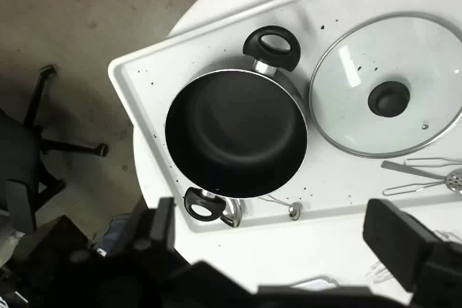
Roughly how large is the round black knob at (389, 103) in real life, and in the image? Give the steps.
Physical size ≈ 5.6 cm
Opposite edges: (389, 81), (389, 117)
Size in the image = 117 - 81 = 36 px
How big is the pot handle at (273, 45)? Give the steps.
Physical size ≈ 7.6 cm
Opposite edges: (249, 35), (299, 56)
Size in the image = √((299 - 249)² + (56 - 35)²) = 54 px
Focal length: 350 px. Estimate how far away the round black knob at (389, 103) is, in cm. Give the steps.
Distance from the camera = focal length × physical size / size in the image = 350 × 5.6 / 36 = 54.4 cm
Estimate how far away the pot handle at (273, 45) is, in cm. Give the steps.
Distance from the camera = focal length × physical size / size in the image = 350 × 7.6 / 54 = 49.3 cm
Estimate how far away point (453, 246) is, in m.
0.116
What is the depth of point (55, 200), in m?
2.010
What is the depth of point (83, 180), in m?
1.863
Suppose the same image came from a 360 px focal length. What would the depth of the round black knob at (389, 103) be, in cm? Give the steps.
Distance from the camera = focal length × physical size / size in the image = 360 × 5.6 / 36 = 56.0 cm
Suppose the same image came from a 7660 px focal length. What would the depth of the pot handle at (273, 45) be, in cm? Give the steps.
Distance from the camera = focal length × physical size / size in the image = 7660 × 7.6 / 54 = 1078.1 cm
